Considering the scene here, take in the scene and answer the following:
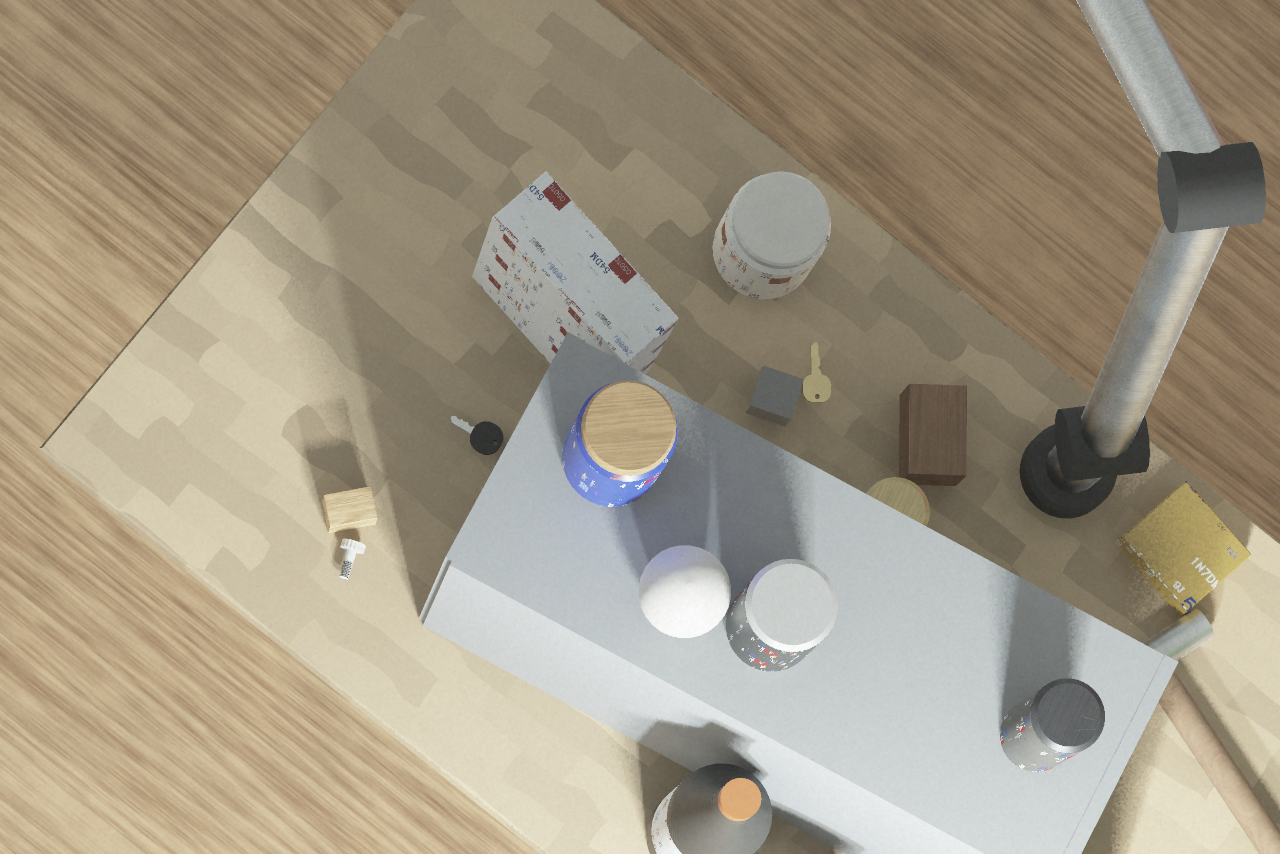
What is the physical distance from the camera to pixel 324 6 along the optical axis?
4.607m

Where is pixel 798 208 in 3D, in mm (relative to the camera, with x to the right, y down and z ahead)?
(124, -171, 3867)

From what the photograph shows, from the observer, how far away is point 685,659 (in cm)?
358.5

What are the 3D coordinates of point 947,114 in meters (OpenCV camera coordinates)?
(0.290, -0.294, 4.651)

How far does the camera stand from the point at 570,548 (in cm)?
359.1

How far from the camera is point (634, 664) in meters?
3.581

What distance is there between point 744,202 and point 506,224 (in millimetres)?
223

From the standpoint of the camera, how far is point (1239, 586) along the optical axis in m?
3.976

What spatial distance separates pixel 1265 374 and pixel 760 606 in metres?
1.281

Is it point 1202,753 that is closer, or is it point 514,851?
point 1202,753

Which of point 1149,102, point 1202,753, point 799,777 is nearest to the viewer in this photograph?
point 1149,102

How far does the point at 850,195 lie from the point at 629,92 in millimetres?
667

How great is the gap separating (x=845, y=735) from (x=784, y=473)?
0.647 ft

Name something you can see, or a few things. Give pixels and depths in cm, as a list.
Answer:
- bottle [712, 814]: 365.3 cm
- box [569, 280]: 373.5 cm

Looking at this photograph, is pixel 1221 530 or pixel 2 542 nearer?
pixel 1221 530

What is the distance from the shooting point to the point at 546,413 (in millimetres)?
3606

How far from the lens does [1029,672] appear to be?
11.844ft

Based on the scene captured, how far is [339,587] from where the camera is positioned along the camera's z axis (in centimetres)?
390.1
